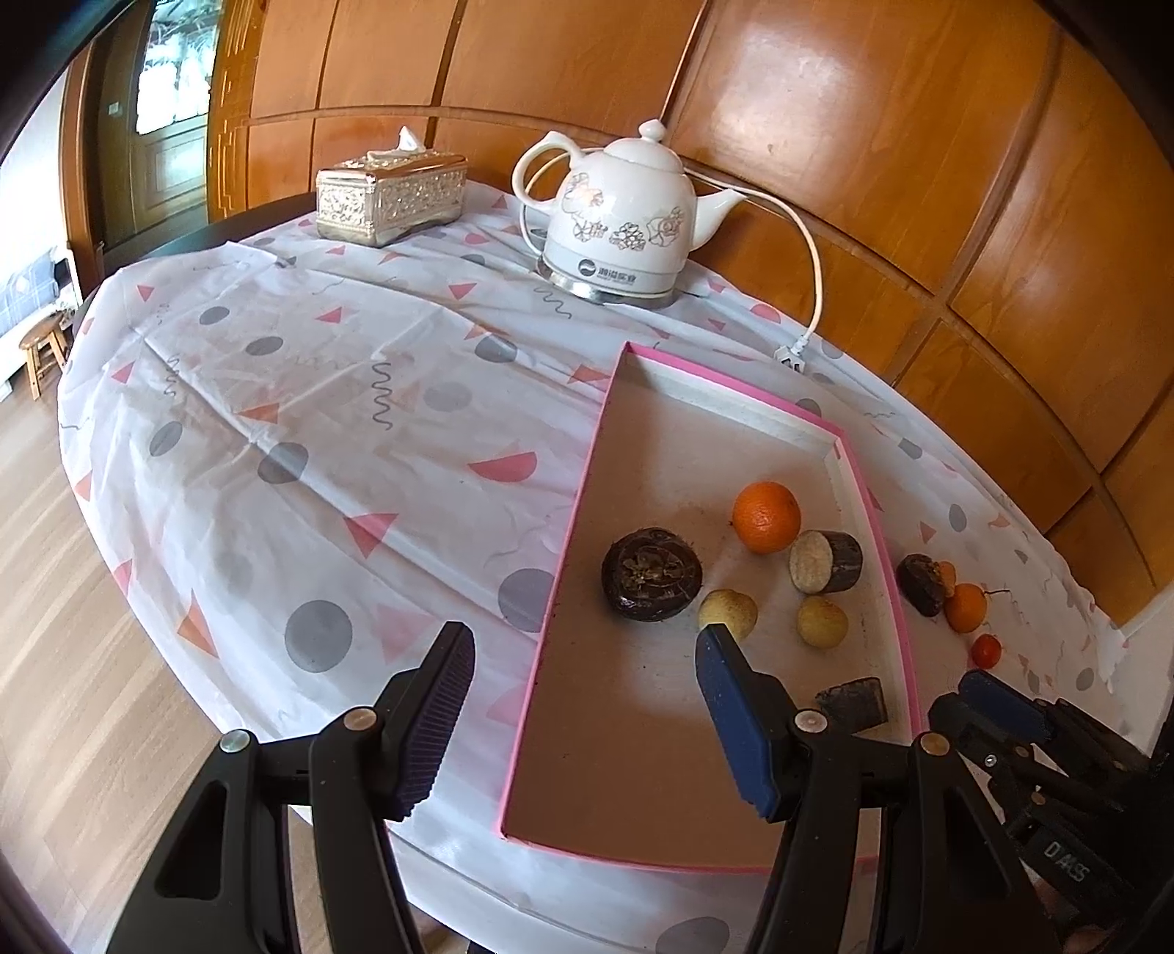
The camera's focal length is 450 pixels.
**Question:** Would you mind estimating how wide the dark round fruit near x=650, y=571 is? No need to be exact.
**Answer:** 4 cm

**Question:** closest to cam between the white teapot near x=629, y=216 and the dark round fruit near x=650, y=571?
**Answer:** the dark round fruit

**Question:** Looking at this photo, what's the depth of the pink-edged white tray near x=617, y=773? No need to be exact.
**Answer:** 15 cm

